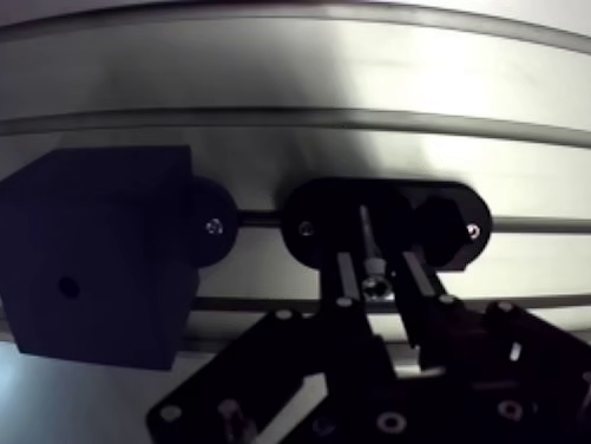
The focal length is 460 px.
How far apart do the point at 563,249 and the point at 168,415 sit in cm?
22.8

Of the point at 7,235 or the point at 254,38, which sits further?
the point at 254,38

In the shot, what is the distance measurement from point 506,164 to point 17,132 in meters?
0.254

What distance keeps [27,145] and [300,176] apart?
5.62 inches

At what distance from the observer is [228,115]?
20.6 cm

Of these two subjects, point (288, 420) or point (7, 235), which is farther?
point (288, 420)

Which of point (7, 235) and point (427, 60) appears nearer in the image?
point (7, 235)

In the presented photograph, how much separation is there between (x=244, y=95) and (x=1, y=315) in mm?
214

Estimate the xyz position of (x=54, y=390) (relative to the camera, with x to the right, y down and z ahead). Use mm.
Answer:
(-164, 114, 261)

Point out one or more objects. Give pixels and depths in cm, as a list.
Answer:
- slotted aluminium table (388, 72): 19.2 cm
- black cube block (81, 272): 15.4 cm
- black oval holder (312, 219): 21.0 cm

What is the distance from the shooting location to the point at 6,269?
0.503ft

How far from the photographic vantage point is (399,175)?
0.691 feet

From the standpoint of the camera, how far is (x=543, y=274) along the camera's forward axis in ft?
0.761

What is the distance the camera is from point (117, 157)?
0.189 meters

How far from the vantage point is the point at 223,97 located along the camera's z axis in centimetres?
19.6

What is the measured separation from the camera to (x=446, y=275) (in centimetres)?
23.2

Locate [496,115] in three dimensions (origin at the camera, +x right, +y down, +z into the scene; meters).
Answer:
(0.096, -0.051, 0.198)

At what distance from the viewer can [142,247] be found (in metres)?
0.150
